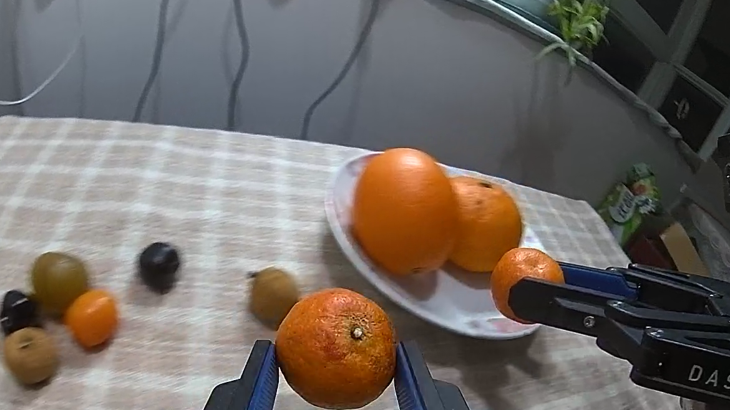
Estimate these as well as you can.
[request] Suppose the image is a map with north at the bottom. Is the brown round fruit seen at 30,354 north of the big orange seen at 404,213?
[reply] Yes.
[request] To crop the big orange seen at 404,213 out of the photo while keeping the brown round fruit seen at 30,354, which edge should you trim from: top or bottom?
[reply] Top.
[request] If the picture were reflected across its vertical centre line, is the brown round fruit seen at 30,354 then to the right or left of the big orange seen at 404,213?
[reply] Right.
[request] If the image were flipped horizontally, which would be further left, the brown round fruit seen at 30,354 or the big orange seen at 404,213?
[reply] The big orange.
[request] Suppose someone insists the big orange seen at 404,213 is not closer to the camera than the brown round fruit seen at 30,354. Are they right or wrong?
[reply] Right.
